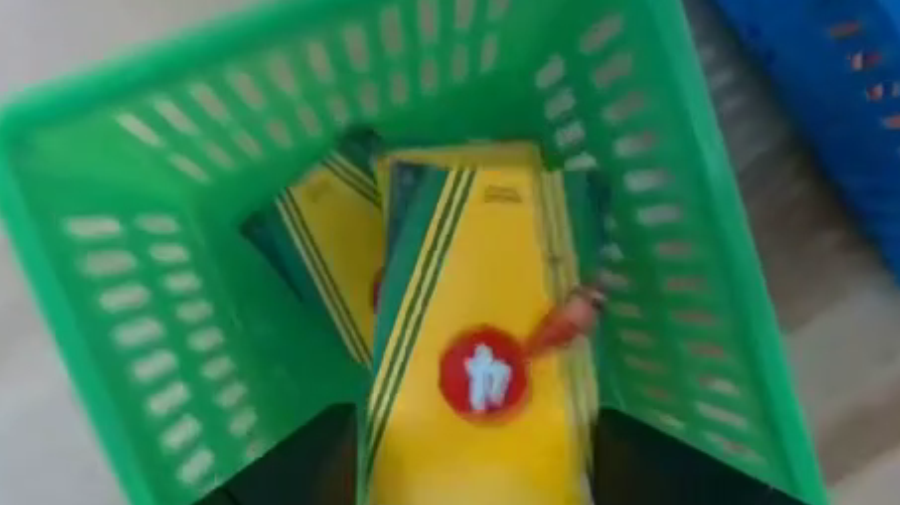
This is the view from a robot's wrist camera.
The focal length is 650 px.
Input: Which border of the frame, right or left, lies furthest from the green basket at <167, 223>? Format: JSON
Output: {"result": "right"}
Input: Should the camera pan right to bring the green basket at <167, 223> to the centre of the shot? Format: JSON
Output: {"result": "no"}
